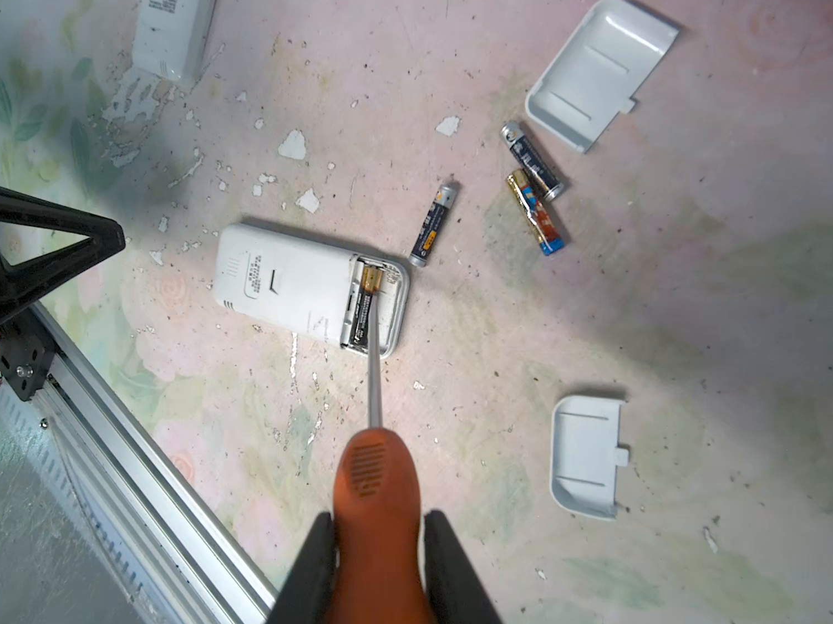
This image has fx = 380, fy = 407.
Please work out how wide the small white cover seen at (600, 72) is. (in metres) About 0.039 metres.
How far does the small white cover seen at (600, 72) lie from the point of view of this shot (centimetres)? 17.6 centimetres or so.
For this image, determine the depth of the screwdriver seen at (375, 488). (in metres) Around 0.089 metres.
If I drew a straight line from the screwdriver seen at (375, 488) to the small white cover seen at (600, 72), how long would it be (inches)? It's about 7.8 inches.
